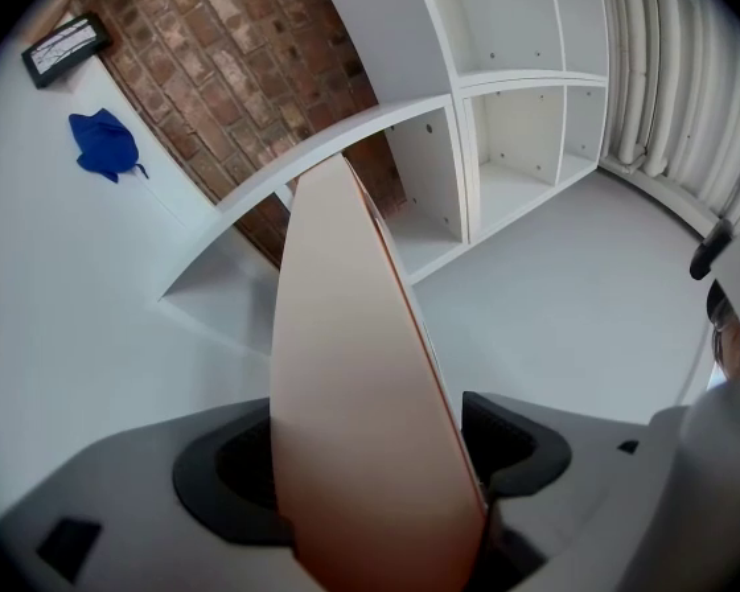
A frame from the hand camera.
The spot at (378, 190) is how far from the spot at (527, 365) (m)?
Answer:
0.671 m
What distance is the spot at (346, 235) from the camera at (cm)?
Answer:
12.2 cm
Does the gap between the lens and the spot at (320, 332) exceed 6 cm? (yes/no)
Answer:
Yes
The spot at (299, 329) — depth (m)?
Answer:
0.101 m
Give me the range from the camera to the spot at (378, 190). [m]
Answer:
0.548 m
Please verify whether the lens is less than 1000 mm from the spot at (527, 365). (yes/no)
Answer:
Yes
